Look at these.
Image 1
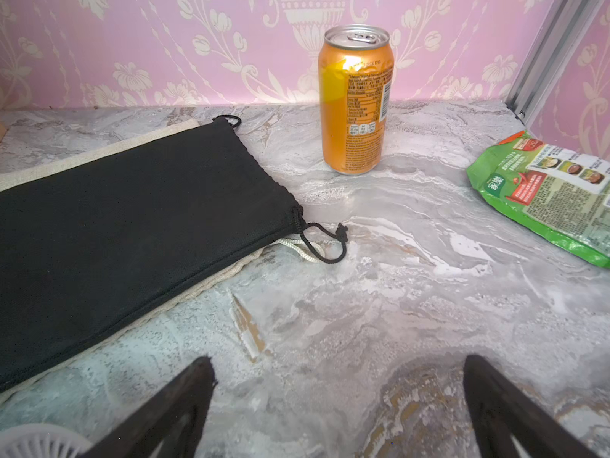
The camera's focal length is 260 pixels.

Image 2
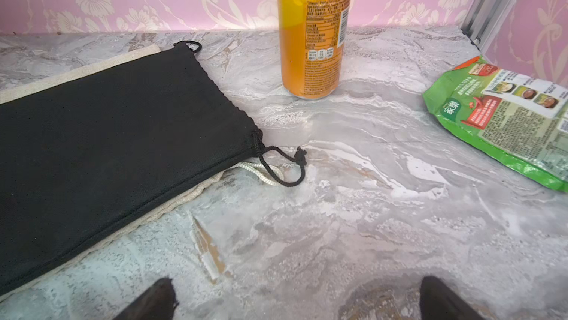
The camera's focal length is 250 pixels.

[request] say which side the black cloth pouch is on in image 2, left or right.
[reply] left
